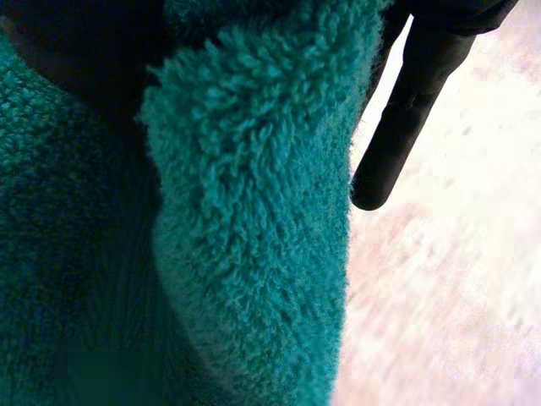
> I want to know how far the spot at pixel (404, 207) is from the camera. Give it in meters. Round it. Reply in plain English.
I'd estimate 0.56 m.
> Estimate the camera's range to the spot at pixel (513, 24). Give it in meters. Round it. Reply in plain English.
It's about 0.84 m away.
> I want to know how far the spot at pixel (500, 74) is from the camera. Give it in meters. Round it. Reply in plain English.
Roughly 0.75 m.
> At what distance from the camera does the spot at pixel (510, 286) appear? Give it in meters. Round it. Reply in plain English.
Around 0.55 m.
